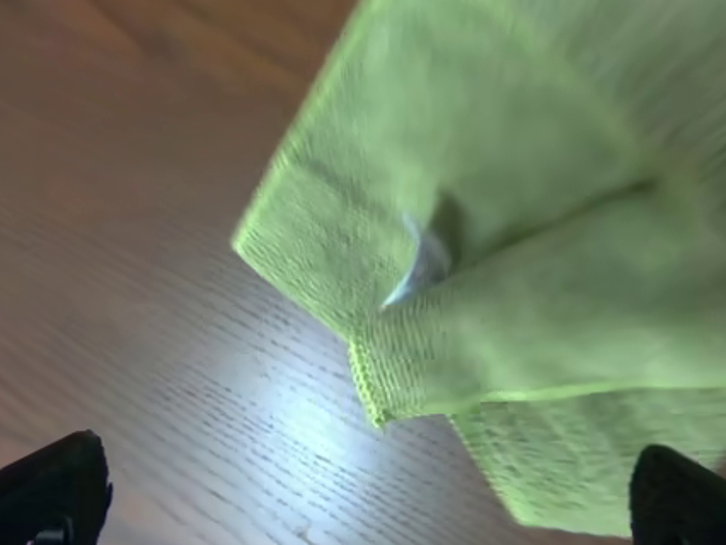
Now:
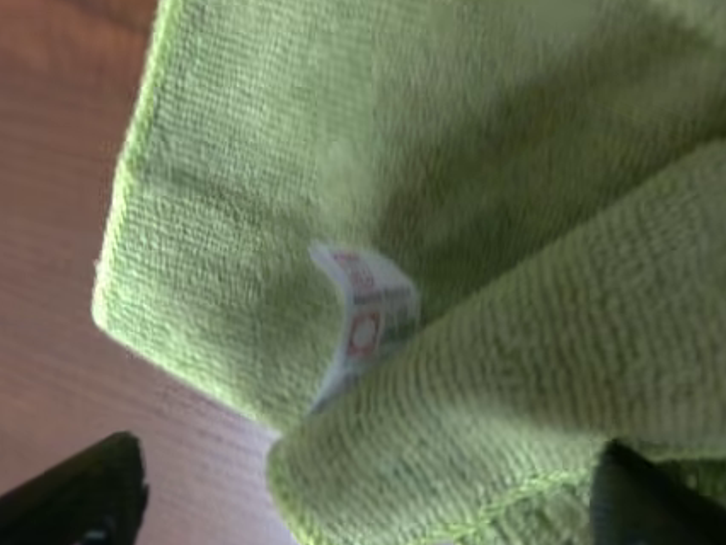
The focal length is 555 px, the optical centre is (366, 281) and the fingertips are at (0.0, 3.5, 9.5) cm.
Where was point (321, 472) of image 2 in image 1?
[385, 338]
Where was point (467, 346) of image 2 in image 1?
[482, 286]
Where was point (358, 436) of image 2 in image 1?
[412, 322]
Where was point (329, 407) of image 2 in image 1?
[397, 304]
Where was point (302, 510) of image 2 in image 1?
[365, 361]
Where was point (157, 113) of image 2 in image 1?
[307, 127]
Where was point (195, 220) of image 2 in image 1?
[320, 195]
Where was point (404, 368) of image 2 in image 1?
[446, 290]
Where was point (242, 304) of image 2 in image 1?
[337, 250]
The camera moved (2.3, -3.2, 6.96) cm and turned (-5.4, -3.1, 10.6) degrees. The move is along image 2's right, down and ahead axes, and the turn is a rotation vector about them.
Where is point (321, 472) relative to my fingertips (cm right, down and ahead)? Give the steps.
In image 1: (385, 338)
Lens distortion: small
Without the rotation = (385, 338) rotated by (5.4, 3.1, -10.6) degrees = (420, 279)
Shift in y = 279 - 472 = -193 px
Pixels from centre = 279 - 281 = -2 px
Depth = (focal length × move down - pixels from centre × move ahead) / shift = (555 × (-3.2) - (-2) × 6.96) / (-193) = (-1776 - (-13.92)) / (-193) = -1762.08 / (-193) = 9.1 cm
Right of the camera = (x - centre x) × depth / focal length = (321 - 366) × 9.1 / 555 = -0.7 cm
Down from the camera = (y - centre y) × depth / focal length = (472 - 281) × 9.1 / 555 = 3.1 cm
Offset = (right, down, depth) - fingertips = (-0.7, 3.1, 9.1) - (0.0, 3.5, 9.5) = (-0.7, -0.4, -0.4) cm
If I closed now, would that point be between the fingertips? yes
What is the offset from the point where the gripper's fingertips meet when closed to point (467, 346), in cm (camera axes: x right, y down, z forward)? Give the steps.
In image 1: (482, 286)
Lens distortion: small
Without the rotation = (482, 286) rotated by (5.4, 3.1, -10.6) degrees = (508, 209)
Shift in y = 209 - 346 = -137 px
Pixels from centre = 209 - 281 = -72 px
Depth = (focal length × move down - pixels from centre × move ahead) / shift = (555 × (-3.2) - (-72) × 6.96) / (-137) = (-1776 - (-501.12)) / (-137) = -1274.88 / (-137) = 9.3 cm
Right of the camera = (x - centre x) × depth / focal length = (467 - 366) × 9.3 / 555 = 1.7 cm
Down from the camera = (y - centre y) × depth / focal length = (346 - 281) × 9.3 / 555 = 1.1 cm
Offset = (right, down, depth) - fingertips = (1.7, 1.1, 9.3) - (0.0, 3.5, 9.5) = (1.7, -2.4, -0.2) cm
If I closed now, would that point be between the fingertips? no
